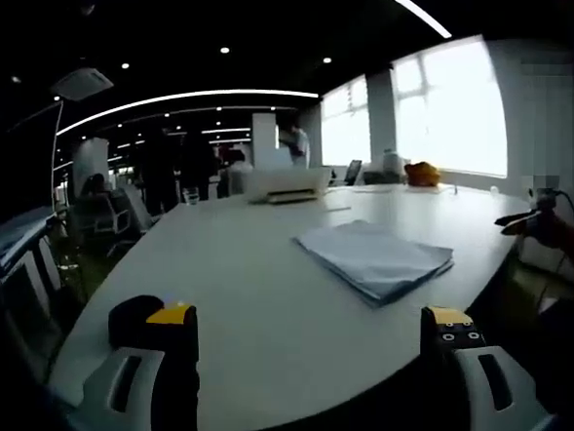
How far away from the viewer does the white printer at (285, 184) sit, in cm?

97.7 cm.

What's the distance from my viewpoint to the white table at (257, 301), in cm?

25.0 cm.

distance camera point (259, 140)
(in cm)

557.0 cm.

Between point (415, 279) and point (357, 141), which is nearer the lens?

Point (415, 279).

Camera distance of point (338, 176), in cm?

408.9 cm.

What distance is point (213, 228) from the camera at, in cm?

58.7 cm.

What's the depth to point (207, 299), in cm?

25.2 cm.

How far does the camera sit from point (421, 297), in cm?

21.2 cm.

